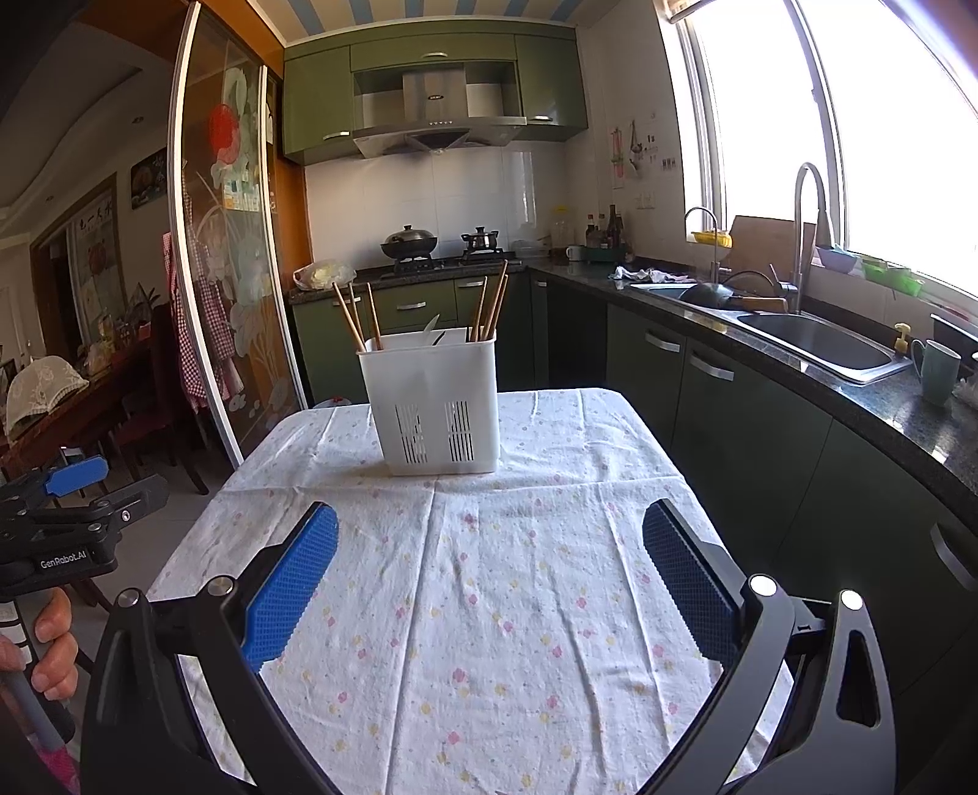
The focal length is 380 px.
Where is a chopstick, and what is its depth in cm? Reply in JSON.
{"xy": [361, 346], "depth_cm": 38.9}
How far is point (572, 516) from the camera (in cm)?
35.6
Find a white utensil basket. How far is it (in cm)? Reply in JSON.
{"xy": [433, 395], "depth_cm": 38.8}
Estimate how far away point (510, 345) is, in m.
2.064
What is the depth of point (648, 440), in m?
0.460
